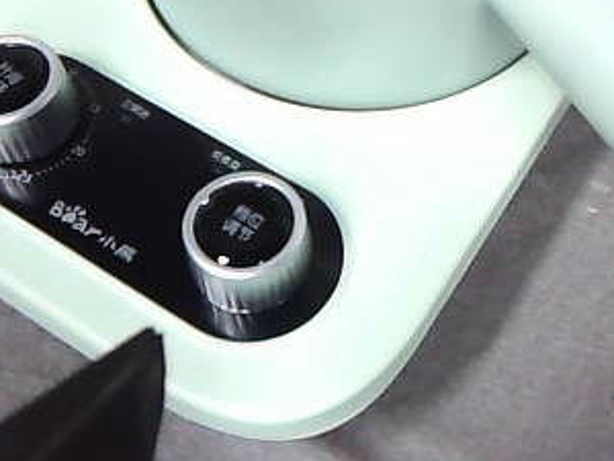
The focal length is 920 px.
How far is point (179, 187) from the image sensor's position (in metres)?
0.274

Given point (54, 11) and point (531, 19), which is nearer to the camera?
point (531, 19)

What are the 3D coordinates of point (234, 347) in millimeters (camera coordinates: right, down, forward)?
(-19, 31, 251)

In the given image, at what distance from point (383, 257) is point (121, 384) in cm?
16.0

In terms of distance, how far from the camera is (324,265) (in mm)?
261

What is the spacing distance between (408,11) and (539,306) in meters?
0.121

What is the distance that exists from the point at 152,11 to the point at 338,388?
14.4cm

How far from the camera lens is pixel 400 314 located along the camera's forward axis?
0.836 ft

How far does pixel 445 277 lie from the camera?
0.852 ft

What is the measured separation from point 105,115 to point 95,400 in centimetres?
19.5

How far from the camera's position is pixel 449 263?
0.857 ft

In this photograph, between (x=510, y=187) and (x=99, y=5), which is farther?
(x=99, y=5)

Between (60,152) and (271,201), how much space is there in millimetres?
71

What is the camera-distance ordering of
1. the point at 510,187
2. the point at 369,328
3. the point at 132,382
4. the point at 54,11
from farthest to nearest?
the point at 54,11
the point at 510,187
the point at 369,328
the point at 132,382

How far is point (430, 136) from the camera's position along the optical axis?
282 mm

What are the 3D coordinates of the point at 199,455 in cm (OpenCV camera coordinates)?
(-3.2, 6.8, 29.6)

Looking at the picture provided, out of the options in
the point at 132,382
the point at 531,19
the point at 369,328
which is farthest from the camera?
the point at 369,328

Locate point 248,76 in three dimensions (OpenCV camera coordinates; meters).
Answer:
(-0.018, -0.048, 0.288)

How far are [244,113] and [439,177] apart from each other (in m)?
0.064

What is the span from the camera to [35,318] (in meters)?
0.267

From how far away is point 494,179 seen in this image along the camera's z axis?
27.4 centimetres

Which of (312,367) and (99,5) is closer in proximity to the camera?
(312,367)

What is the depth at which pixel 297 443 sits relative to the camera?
11.66 inches
